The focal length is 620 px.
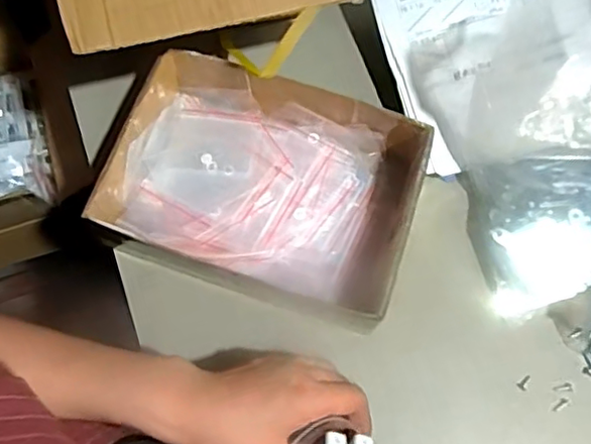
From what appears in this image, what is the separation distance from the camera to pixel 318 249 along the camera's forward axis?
0.55 meters

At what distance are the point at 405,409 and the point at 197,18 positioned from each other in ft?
1.18

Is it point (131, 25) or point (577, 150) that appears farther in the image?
point (577, 150)

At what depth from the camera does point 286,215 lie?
0.55m

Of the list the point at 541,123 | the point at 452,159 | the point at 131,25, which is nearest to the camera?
the point at 131,25

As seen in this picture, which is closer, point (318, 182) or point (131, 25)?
point (131, 25)

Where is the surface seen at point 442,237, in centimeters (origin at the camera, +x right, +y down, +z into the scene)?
(13.2, 1.3, 57.0)

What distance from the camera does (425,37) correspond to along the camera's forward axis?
58.8 centimetres

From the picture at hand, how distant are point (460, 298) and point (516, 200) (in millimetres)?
99

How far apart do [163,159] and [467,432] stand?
13.59 inches

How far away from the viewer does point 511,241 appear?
539mm

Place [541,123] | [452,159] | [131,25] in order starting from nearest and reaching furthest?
[131,25], [541,123], [452,159]

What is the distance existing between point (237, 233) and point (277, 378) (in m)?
0.15

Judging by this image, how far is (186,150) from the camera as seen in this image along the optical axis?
0.56 m

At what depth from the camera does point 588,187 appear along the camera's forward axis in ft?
1.78

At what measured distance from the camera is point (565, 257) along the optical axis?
53.5 cm

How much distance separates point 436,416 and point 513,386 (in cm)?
6.9

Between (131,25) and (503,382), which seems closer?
(131,25)

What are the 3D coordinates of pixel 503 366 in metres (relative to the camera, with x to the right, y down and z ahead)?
(0.174, 0.120, 0.535)

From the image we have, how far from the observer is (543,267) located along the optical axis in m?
0.54

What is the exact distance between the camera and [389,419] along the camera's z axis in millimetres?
529

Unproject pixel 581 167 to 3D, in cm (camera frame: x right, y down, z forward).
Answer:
(24.6, -4.8, 54.5)

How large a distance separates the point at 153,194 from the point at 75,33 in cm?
15.5
